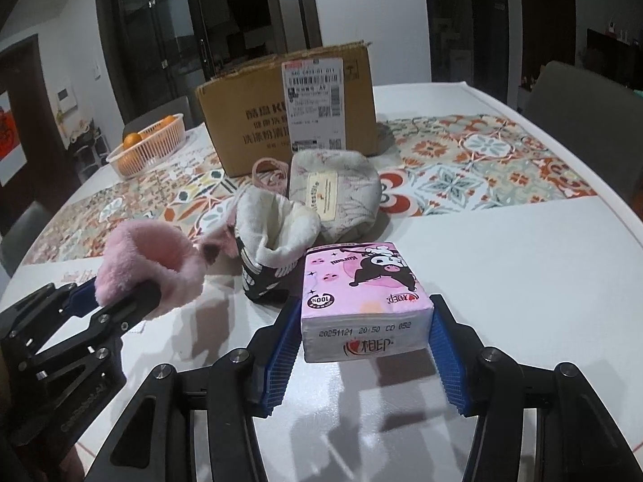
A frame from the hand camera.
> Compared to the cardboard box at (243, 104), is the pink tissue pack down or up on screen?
down
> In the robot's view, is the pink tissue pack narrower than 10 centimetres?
yes
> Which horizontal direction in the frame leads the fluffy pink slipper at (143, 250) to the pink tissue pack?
right
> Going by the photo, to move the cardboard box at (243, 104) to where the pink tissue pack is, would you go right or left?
right
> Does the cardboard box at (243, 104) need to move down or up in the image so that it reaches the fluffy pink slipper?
down
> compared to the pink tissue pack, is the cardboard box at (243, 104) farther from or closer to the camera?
farther
